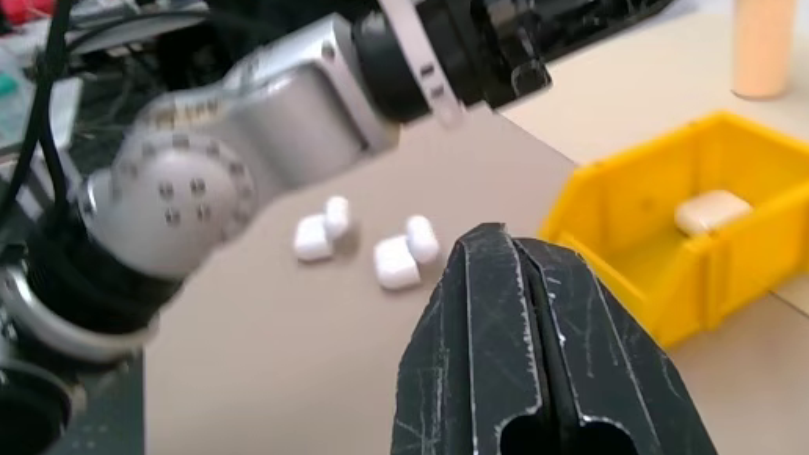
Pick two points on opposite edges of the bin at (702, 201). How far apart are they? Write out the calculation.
True span ≈ 12.4 cm
Opposite edges: (665, 135), (756, 296)
Span in the image = √((756 − 665)² + (296 − 135)²) = 185 px
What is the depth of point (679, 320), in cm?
35.0
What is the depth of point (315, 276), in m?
0.495
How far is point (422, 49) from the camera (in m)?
0.237
